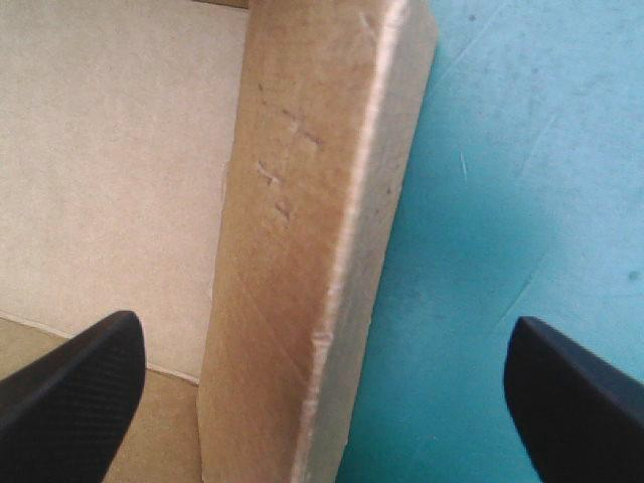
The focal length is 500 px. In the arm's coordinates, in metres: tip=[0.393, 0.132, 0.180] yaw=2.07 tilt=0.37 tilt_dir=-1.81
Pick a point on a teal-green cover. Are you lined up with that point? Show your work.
Teal-green cover: at (519, 218)
Spot straight below the gripper: (325, 348)
Offset right in the image ~ 0.052 m
Offset up in the image ~ 0.024 m
Image right, in the arm's axes = (cos(yaw), sin(yaw)) = (cos(2.07), sin(2.07)) = (-0.479, 0.878)
Image up, in the arm's axes = (-sin(yaw), cos(yaw)) = (-0.878, -0.479)
Move = offset right * image right + offset up * image up = 0.052 * (-0.479, 0.878) + 0.024 * (-0.878, -0.479) = (-0.046, 0.034) m
Goal = tip + move = (0.393, 0.132) + (-0.046, 0.034) = (0.347, 0.166) m
Length of the move = sqrt((-0.046)**2 + 0.034**2) = 0.057 m
Lined up (within 0.02 m)? 0.057 >= 0.02, so no
